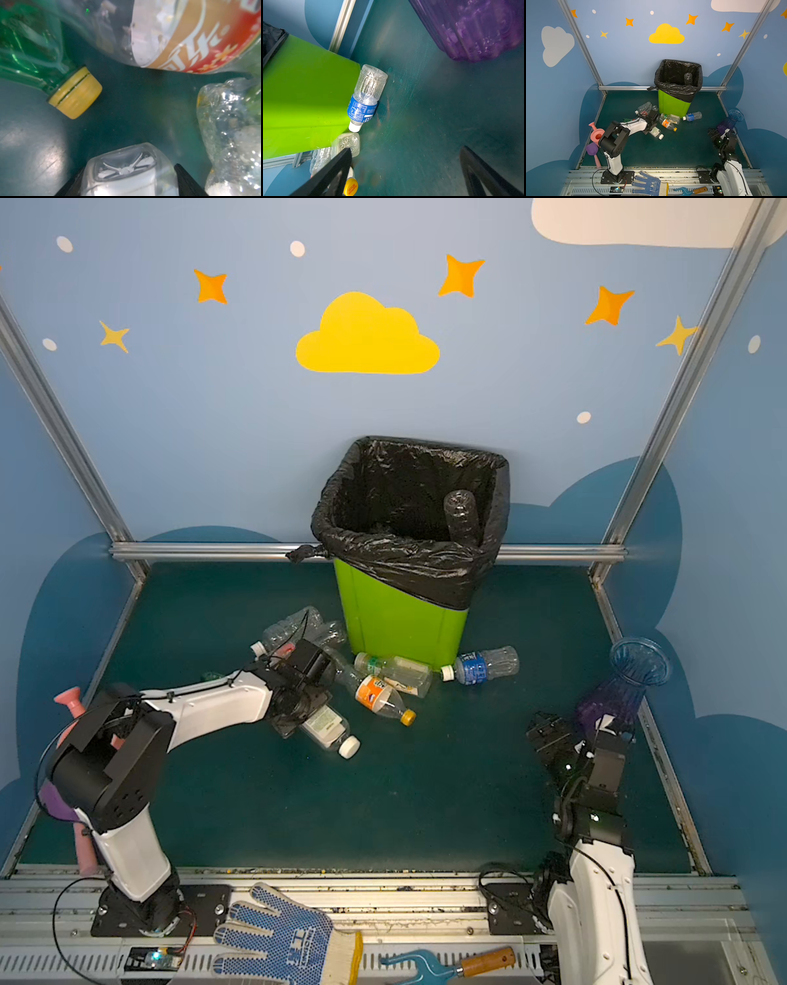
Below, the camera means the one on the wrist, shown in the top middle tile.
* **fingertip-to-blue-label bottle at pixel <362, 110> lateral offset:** left by 88 mm
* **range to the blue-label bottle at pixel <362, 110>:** 252 mm
